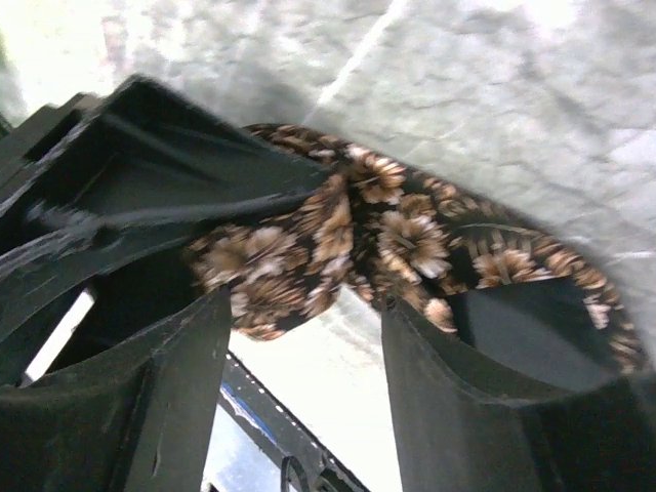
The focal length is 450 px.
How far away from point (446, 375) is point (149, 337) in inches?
2.55

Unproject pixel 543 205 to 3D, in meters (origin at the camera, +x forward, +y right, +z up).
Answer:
(0.126, 0.061, 0.011)

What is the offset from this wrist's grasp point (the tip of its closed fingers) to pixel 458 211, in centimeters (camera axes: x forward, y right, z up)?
(-0.8, 4.9, 2.9)

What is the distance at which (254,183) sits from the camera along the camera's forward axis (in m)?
0.15

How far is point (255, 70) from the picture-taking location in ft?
0.58

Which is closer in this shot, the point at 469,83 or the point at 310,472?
the point at 469,83

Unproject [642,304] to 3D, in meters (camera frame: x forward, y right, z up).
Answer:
(0.121, 0.085, -0.016)

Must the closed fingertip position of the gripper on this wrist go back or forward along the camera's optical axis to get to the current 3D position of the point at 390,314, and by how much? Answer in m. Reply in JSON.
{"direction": "back", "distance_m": 0.021}

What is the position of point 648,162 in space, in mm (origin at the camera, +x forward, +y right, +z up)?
(104, 75, 20)

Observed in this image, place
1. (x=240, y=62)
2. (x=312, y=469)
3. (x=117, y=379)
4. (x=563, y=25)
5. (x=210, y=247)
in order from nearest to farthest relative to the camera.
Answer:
1. (x=117, y=379)
2. (x=563, y=25)
3. (x=210, y=247)
4. (x=240, y=62)
5. (x=312, y=469)

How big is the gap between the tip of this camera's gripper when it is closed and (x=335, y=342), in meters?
0.10

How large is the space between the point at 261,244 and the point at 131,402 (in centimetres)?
8.1

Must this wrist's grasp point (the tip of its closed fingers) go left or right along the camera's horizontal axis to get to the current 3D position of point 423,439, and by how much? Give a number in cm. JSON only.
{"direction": "right", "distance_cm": 2.7}

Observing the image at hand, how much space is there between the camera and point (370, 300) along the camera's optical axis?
0.639 ft

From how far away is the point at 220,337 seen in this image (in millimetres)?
134

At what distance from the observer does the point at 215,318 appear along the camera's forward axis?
0.13 meters

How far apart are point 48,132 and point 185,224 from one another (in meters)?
0.05

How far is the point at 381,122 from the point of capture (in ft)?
0.49

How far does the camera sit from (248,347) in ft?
1.10

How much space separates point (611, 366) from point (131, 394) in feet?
0.42

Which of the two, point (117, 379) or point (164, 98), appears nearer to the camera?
point (117, 379)

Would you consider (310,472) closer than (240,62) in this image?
No

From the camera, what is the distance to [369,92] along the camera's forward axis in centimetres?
14.6

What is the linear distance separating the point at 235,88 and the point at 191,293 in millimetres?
89

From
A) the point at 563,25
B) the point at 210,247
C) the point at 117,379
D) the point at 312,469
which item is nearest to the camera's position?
the point at 117,379

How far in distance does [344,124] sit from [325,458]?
10.78 inches

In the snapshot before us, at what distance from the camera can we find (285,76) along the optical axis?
16.7 cm
